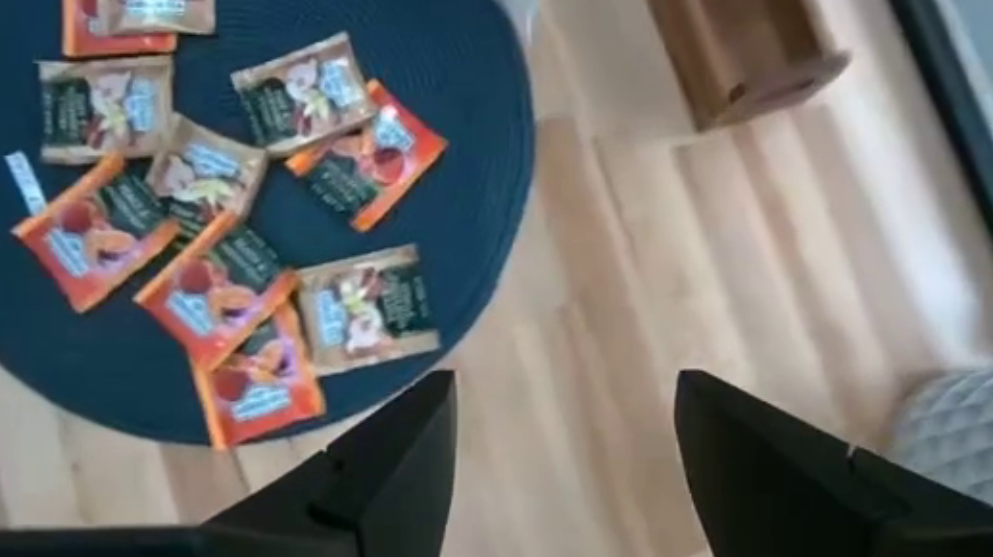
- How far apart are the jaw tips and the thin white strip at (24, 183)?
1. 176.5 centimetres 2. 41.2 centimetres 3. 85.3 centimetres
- 2
